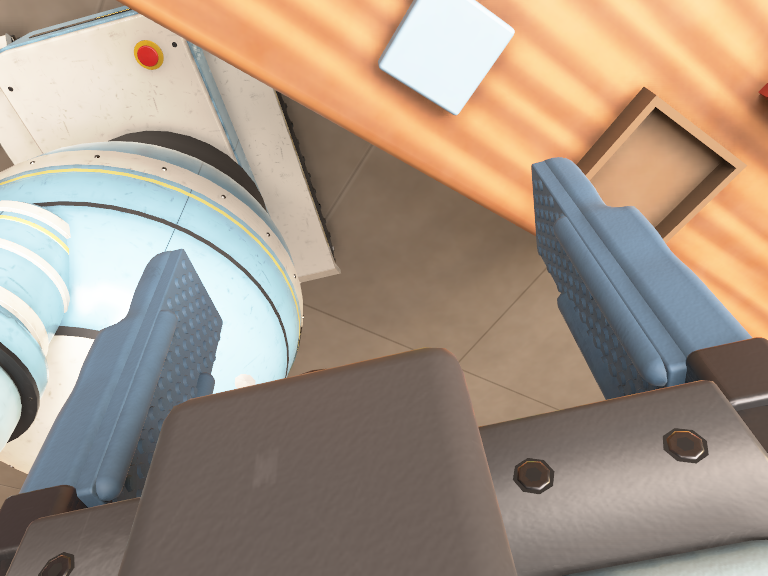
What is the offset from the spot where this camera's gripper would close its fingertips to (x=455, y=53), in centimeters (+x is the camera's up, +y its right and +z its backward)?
(14.7, 5.3, -22.0)

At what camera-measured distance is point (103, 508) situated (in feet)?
0.253

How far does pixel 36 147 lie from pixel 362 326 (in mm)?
898

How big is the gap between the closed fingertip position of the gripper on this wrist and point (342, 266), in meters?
1.337

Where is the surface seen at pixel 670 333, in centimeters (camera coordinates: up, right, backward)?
(-0.7, 4.7, -9.1)

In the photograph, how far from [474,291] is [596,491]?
5.022ft

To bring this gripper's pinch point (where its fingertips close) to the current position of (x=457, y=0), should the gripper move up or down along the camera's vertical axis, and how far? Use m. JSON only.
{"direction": "up", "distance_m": 0.172}

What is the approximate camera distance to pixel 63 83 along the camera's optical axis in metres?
0.961

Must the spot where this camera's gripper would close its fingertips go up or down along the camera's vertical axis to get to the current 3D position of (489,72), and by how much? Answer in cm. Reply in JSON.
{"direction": "up", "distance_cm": 14.3}

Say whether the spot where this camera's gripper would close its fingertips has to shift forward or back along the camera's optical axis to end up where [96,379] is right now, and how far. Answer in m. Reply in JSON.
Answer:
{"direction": "back", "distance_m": 0.042}

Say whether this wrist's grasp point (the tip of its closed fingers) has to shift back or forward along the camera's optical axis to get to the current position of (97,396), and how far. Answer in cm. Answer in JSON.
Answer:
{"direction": "back", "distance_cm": 4.7}

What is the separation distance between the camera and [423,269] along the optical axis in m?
1.516

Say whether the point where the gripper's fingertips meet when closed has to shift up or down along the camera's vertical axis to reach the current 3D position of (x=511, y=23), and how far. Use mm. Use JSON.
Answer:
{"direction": "up", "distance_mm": 169}

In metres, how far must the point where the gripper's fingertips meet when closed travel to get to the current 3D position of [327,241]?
1.140

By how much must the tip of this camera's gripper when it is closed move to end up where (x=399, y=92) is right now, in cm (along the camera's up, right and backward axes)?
(13.0, 1.6, -24.7)

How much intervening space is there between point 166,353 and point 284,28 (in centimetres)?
31.2

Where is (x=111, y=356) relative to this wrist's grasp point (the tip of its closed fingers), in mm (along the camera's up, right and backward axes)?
(-26, -53, 38)

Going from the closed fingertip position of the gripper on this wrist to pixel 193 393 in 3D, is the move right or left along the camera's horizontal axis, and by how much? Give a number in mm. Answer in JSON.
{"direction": "left", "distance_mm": 41}

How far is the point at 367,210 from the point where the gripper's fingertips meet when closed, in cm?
124.9

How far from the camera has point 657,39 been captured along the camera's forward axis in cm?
39.6
